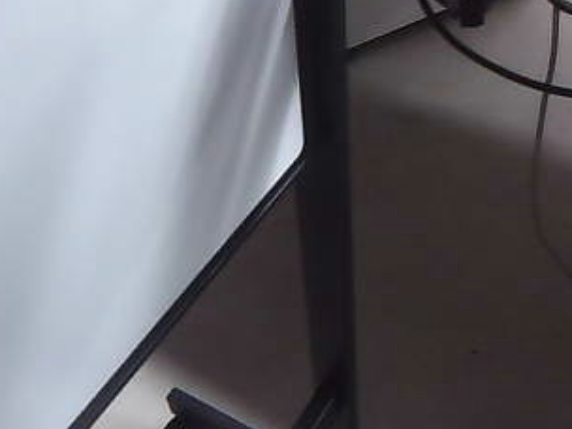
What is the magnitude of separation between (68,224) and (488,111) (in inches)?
54.45

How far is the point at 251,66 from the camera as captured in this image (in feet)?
1.669

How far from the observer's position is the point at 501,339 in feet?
4.316

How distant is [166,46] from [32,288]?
0.137m

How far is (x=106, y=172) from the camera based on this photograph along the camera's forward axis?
419mm

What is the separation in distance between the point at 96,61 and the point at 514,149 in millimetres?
1322

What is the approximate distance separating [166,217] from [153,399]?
86.7 centimetres

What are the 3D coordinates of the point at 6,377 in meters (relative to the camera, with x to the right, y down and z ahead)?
(-0.135, 0.079, 0.405)

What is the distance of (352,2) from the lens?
1734 millimetres

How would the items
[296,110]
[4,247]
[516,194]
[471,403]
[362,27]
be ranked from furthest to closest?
[362,27], [516,194], [471,403], [296,110], [4,247]

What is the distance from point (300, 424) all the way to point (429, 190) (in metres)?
0.775

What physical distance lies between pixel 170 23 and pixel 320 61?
0.545 ft

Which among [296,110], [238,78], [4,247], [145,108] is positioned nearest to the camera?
[4,247]

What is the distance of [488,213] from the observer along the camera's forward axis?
1499 millimetres

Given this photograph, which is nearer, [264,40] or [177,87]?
[177,87]

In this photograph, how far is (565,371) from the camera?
1.272 metres

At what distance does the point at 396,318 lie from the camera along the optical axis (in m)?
1.358

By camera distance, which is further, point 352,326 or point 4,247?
point 352,326

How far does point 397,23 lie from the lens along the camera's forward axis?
6.057 ft

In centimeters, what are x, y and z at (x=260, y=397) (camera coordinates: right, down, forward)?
(-3.8, 27.4, 127.3)

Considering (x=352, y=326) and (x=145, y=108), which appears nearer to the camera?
(x=145, y=108)

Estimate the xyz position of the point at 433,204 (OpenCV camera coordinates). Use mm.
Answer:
(259, -18, 1524)

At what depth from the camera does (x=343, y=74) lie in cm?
58.8
